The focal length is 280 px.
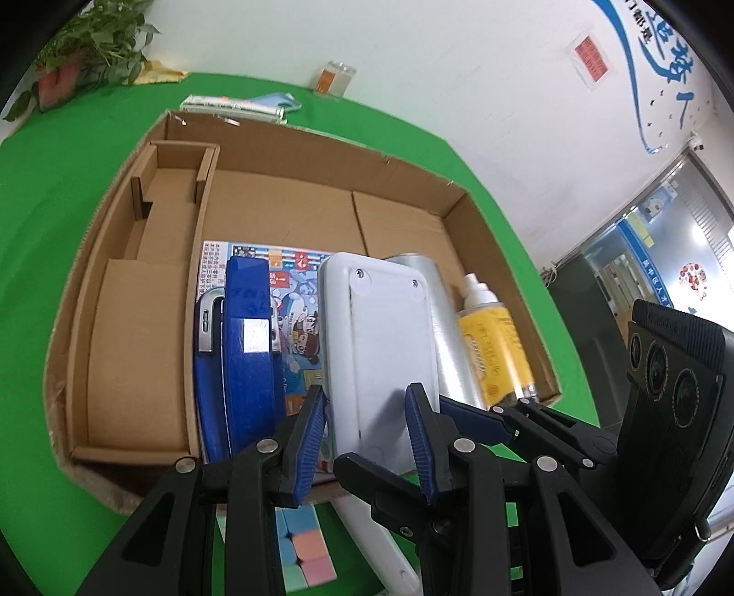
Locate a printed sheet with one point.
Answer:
(298, 298)

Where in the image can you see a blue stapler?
[248, 349]

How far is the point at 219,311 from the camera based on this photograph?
0.602 ft

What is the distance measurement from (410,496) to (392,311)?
8.9 centimetres

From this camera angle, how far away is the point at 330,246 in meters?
0.331

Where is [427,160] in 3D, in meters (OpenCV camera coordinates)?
(0.168, -0.424, 0.674)

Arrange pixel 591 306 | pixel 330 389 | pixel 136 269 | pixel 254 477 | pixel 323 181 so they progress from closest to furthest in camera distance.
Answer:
1. pixel 254 477
2. pixel 330 389
3. pixel 136 269
4. pixel 323 181
5. pixel 591 306

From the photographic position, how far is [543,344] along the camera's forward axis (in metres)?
0.319

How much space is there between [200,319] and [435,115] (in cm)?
109.3

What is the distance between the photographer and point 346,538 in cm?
19.2

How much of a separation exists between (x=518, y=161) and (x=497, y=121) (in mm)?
321

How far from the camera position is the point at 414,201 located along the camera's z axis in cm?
44.5

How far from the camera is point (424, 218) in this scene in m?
0.457

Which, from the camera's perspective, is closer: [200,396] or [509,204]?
[200,396]

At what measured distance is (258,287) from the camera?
182 millimetres

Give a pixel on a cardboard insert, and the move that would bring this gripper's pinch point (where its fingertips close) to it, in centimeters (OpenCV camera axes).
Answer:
(138, 321), offset (-15.7, -3.1, 2.0)

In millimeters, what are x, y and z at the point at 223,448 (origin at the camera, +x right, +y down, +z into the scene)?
(-87, 81, 144)

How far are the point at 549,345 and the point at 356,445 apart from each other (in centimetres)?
54.5

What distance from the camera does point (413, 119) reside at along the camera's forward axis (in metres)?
0.864

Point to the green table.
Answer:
(55, 229)

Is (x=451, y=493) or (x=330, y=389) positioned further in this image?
(x=330, y=389)
